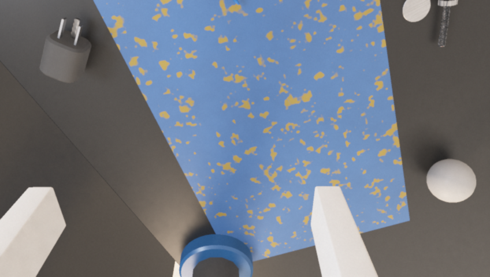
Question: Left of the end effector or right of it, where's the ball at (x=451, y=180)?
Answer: Right, no doubt.

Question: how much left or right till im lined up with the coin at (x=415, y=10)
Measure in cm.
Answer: 16.6 centimetres to the right to line up with the coin at (x=415, y=10).

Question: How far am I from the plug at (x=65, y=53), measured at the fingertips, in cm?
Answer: My estimate: 21.3 centimetres.

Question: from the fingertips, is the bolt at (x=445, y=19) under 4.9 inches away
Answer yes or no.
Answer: no

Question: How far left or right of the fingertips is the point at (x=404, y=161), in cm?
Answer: 19.3 centimetres to the right, approximately.

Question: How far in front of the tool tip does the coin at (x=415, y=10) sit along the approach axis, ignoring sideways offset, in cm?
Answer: 22.0 centimetres in the pointing direction.

